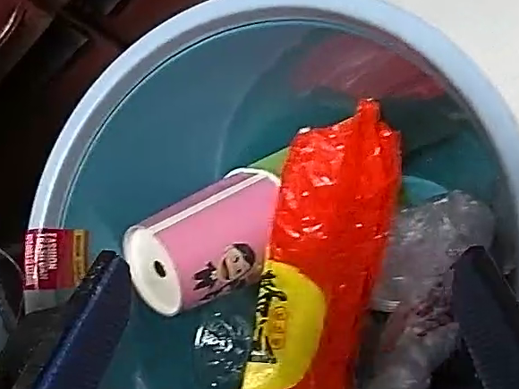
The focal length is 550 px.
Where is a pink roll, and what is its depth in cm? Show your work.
Location: (204, 248)
Endpoints: (187, 198), (234, 283)
Size in pixels = sqrt((234 - 187)^2 + (283 - 198)^2) = 97 px
True size ≈ 5.3 cm
Depth = focal length * true size / size in pixels = 550 * 5.3 / 97 = 30.1 cm
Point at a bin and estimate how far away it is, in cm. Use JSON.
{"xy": [88, 114], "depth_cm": 25.5}
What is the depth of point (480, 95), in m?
0.18
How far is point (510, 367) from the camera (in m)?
0.08
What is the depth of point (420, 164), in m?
0.31
